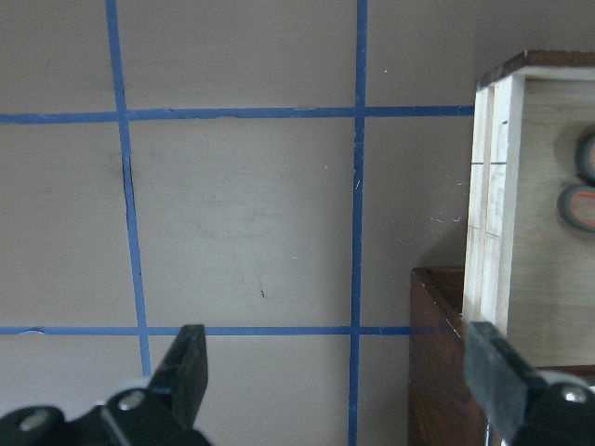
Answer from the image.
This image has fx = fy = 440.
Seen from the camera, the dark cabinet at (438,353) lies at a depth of 37.5 centimeters.
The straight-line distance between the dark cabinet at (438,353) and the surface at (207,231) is 25.7 centimeters.
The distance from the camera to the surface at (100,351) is 49.5 centimeters.
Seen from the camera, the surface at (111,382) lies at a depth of 50.3 centimeters.
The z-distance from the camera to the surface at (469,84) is 42.6 centimeters.
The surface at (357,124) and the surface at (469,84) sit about 11.6 centimeters from each other.
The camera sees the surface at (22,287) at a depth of 47.9 centimeters.
